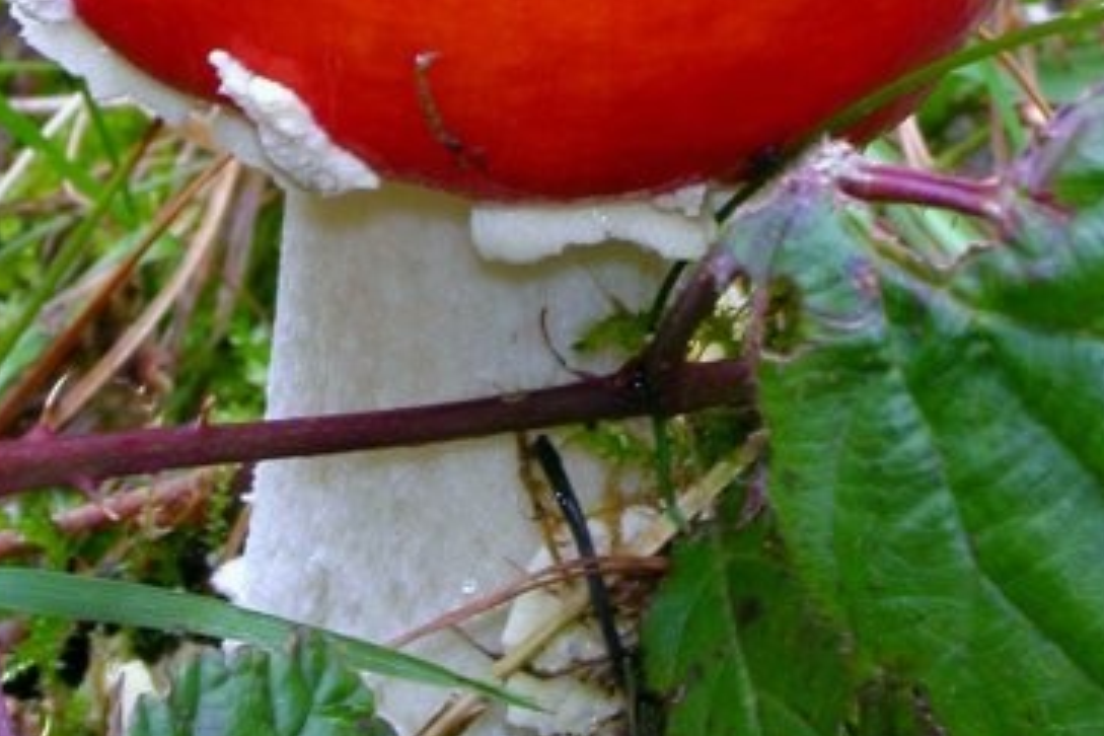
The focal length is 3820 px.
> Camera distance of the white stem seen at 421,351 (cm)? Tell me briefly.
Roughly 28.4 cm.
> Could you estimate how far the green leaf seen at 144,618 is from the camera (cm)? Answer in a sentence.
It's roughly 26.3 cm from the lens.
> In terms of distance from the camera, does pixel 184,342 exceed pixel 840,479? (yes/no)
yes
